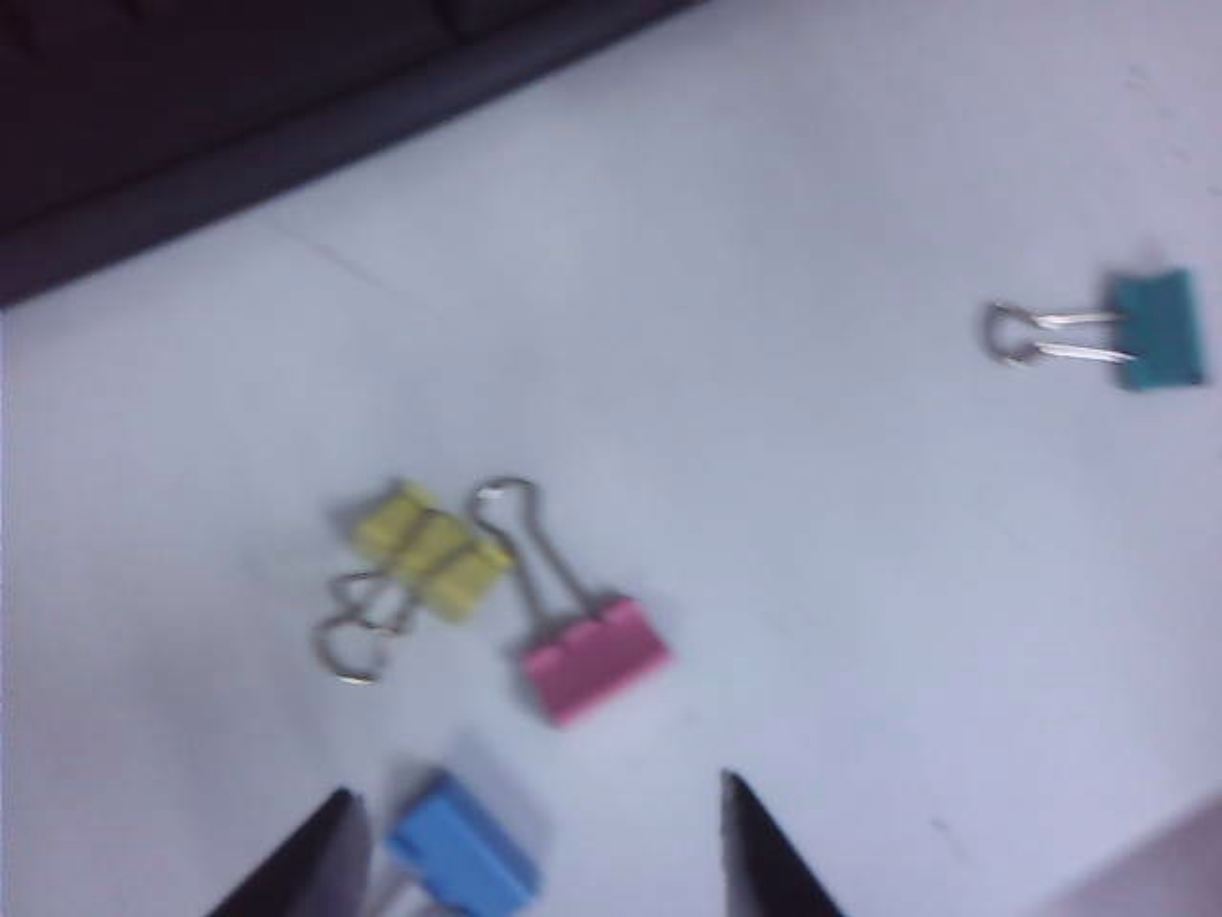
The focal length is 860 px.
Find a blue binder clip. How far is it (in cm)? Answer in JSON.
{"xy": [1156, 354], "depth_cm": 19.7}
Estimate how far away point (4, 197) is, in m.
0.146
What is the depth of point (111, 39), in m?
0.150
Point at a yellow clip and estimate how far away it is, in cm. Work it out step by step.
Location: (401, 545)
Edge pixels: (379, 511), (485, 593)
Apparent size = sqrt((485 - 379)**2 + (593 - 511)**2) = 134 px
Real size ~ 2.5 cm
Depth = focal length * real size / apparent size = 860 * 2.5 / 134 = 16.0 cm
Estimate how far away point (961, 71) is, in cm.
20.7
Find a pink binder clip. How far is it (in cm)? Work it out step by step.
Location: (579, 663)
Edge pixels: (483, 483), (613, 692)
Apparent size = sqrt((613 - 483)**2 + (692 - 483)**2) = 246 px
Real size ~ 4.7 cm
Depth = focal length * real size / apparent size = 860 * 4.7 / 246 = 16.4 cm
